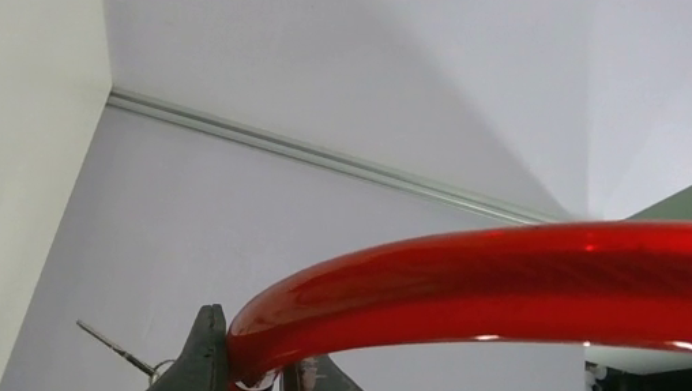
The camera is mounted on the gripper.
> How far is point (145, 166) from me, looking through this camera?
Around 38.5 in
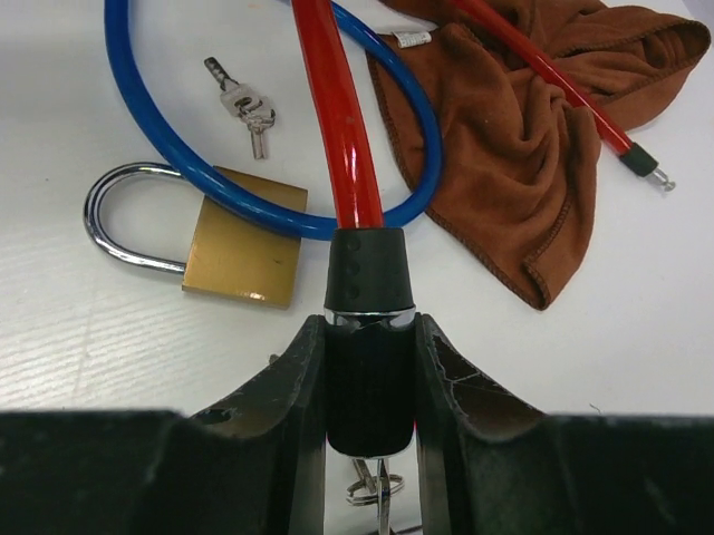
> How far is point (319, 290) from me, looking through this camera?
Around 10.1 in
